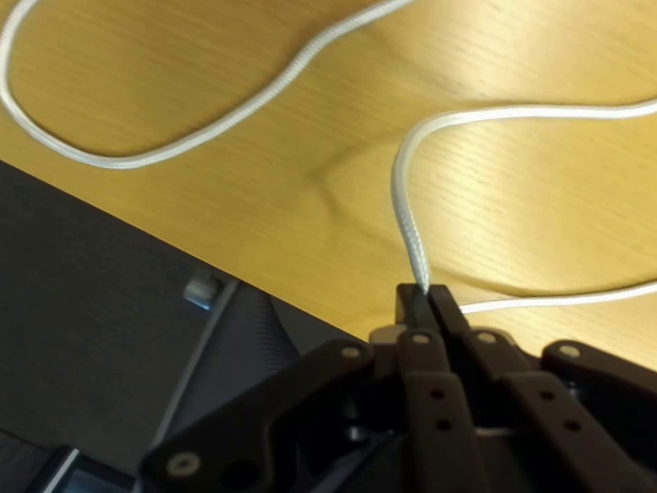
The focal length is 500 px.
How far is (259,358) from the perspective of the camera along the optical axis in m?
0.34

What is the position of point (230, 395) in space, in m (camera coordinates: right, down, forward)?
(-0.060, 0.091, 0.308)

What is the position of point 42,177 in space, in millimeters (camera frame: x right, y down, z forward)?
(-174, -42, 307)

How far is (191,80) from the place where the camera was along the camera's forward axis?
0.28 metres

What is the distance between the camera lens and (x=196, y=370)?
0.29 m

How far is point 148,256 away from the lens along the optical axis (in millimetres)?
1412

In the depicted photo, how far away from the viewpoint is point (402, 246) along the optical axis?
308 millimetres

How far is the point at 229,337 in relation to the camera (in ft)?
1.03

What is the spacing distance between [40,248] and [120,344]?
363mm

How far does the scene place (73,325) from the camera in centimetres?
154.9

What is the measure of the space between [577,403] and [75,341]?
172.0cm

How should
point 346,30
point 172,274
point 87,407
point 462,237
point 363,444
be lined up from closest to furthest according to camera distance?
point 363,444 < point 346,30 < point 462,237 < point 172,274 < point 87,407

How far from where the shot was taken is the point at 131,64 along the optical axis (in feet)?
0.91

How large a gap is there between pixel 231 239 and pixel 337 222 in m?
0.07

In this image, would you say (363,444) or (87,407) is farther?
(87,407)

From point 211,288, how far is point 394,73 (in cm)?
18.0

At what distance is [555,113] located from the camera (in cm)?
26.3

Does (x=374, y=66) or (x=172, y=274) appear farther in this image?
(x=172, y=274)

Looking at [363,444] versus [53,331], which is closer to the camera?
[363,444]

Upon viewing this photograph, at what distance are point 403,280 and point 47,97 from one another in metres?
0.23

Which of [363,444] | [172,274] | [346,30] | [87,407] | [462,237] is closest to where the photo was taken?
[363,444]

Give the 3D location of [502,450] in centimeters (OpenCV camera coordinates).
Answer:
(3.2, 3.7, 9.0)

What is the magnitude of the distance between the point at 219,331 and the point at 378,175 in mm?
135
